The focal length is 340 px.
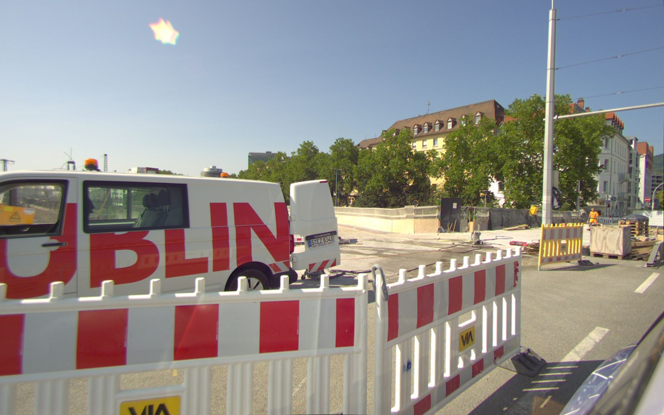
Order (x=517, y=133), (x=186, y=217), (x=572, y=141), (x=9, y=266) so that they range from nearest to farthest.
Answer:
1. (x=9, y=266)
2. (x=186, y=217)
3. (x=572, y=141)
4. (x=517, y=133)

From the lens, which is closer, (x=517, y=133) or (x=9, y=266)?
(x=9, y=266)

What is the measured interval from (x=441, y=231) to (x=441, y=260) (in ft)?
37.2

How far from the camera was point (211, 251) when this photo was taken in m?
4.61

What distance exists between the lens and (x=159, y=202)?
4307 mm

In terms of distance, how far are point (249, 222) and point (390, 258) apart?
6447mm

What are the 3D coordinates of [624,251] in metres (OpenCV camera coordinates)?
(8.99, 1.39, 10.41)

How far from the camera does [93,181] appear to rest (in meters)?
3.92

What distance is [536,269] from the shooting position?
8.31 m

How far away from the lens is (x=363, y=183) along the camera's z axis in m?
65.9

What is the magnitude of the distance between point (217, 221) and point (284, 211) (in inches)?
44.2

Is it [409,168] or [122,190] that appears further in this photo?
[409,168]

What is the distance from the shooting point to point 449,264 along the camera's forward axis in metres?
9.53

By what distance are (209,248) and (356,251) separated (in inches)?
326

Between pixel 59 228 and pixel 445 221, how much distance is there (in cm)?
2008

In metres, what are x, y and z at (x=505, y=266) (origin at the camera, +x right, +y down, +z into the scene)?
(4.55, 1.54, 8.77)

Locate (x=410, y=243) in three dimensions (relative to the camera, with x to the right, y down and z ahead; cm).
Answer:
(360, 166, 1492)

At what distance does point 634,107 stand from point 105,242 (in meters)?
17.4

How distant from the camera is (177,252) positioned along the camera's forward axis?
171 inches

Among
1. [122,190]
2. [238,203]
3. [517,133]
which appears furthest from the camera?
[517,133]

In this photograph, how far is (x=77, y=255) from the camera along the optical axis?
12.1 feet

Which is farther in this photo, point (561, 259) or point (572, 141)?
point (572, 141)

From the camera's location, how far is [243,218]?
500cm
